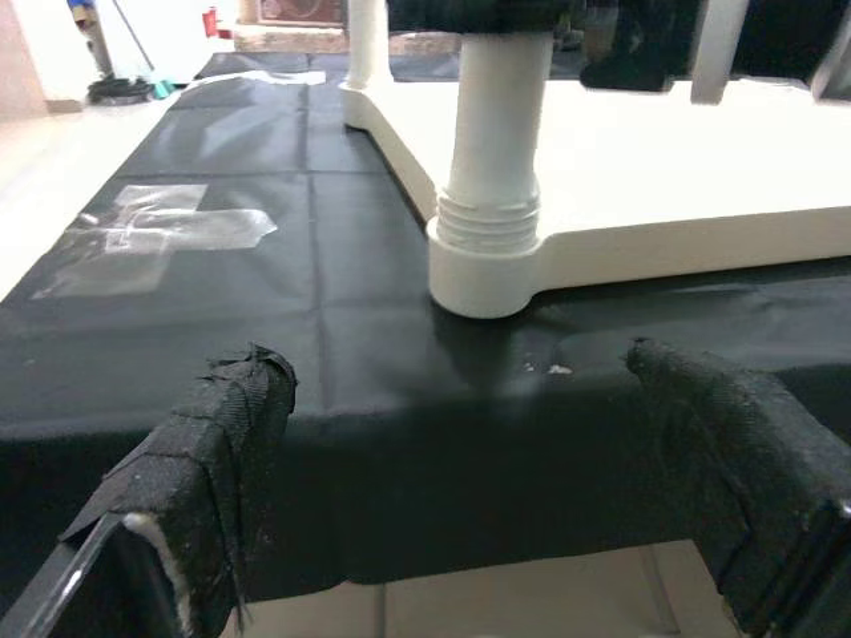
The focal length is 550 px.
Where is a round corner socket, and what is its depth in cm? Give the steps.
Position in the image: (474, 285)
Edges: (428, 261), (535, 287)
Size in pixels = √((535 − 428)² + (287 − 261)²) = 110 px
Physical size ≈ 5.3 cm
Depth = focal length × physical size / size in pixels = 550 × 5.3 / 110 = 26.5 cm
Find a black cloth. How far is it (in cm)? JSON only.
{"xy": [454, 441], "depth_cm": 21.5}
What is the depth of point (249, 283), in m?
0.29
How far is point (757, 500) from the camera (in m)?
0.07
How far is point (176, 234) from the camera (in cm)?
33.0
